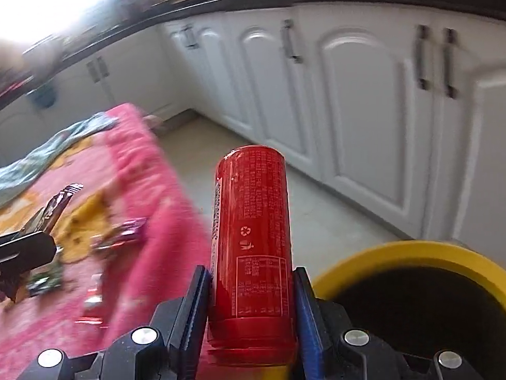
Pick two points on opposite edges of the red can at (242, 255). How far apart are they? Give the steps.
True span ~ 3.0 cm
Edge pixels: (211, 258), (290, 253)
Apparent span = sqrt((290 - 211)**2 + (258 - 253)**2) = 79 px
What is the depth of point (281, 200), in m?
0.130
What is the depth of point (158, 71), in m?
1.746
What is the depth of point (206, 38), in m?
1.203
